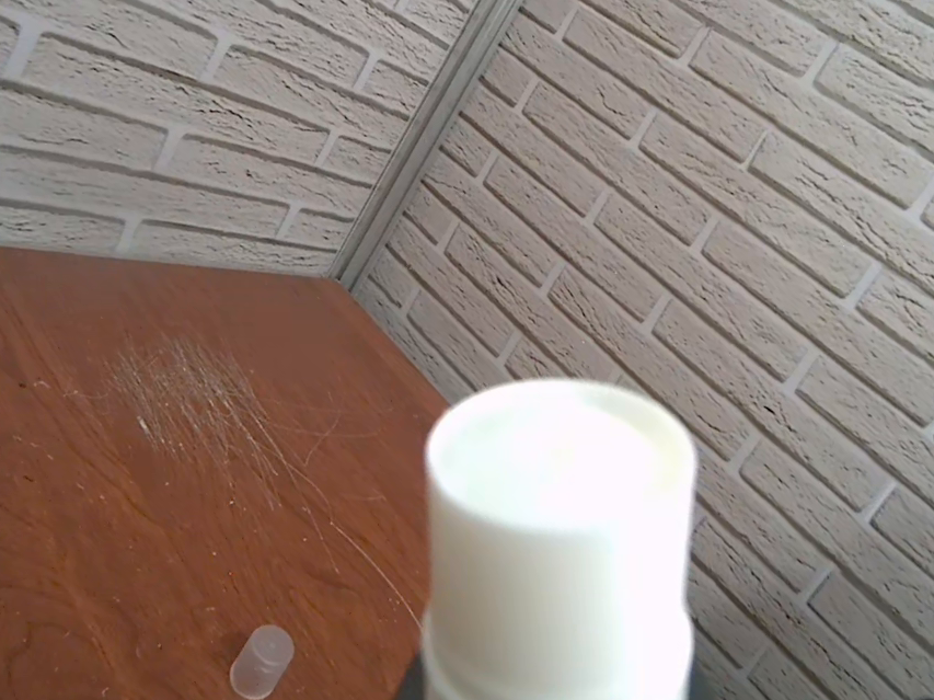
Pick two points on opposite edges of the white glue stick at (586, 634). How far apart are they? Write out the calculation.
Real size ~ 2.4 cm
Endpoints: (423, 632), (691, 636)
Size in the image = sqrt((691 - 423)**2 + (636 - 632)**2) = 268 px
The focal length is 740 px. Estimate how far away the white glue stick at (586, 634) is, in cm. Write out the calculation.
Depth = focal length * real size / size in the image = 740 * 2.4 / 268 = 6.6 cm
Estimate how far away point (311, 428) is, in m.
0.634
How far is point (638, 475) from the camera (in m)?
0.063
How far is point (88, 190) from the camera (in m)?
0.656
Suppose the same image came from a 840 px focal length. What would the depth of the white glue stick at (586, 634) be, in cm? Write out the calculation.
Depth = focal length * real size / size in the image = 840 * 2.4 / 268 = 7.5 cm
